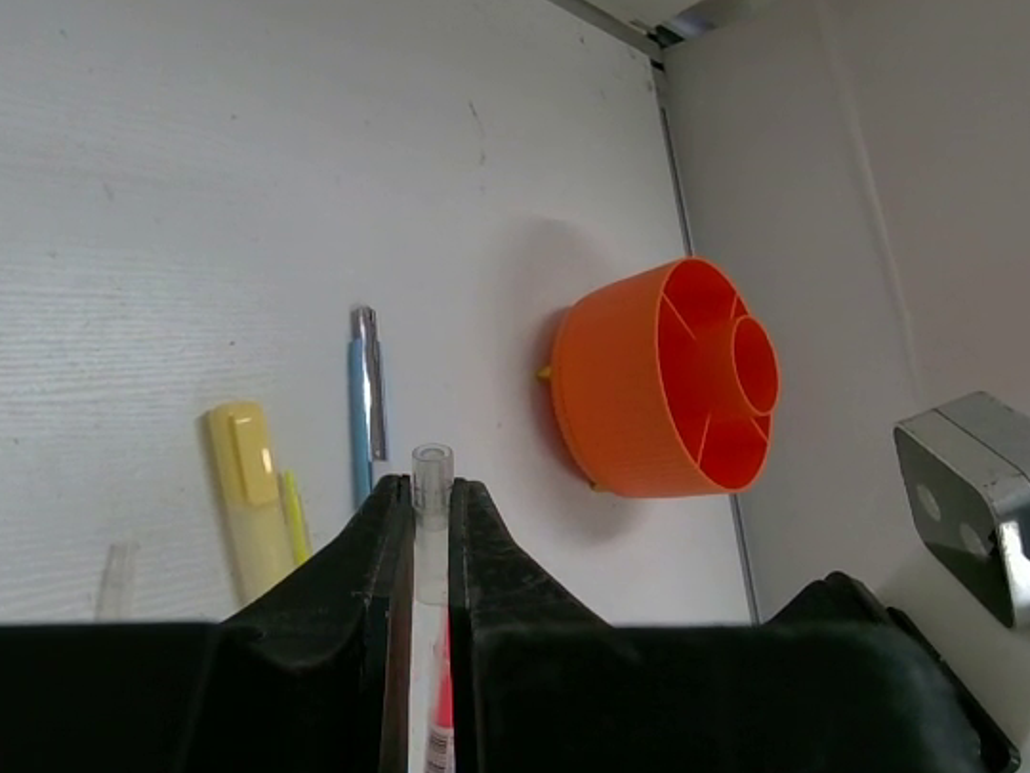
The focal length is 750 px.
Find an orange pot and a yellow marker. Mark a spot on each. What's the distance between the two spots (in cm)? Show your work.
Orange pot: at (641, 439), depth ≈ 43.1 cm
Yellow marker: at (235, 424), depth ≈ 31.4 cm
Offset across the image ≈ 19.9 cm
Depth offset = 43.1 − 31.4 = 11.7 cm
Straight-line distance = √(offset across the image² + depth offset²) = √(19.9² + 11.7²) = 23.1 cm
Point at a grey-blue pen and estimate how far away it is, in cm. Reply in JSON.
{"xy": [367, 376], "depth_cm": 38.1}
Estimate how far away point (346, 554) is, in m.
0.102
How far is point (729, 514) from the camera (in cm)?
65.1
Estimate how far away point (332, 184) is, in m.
0.391
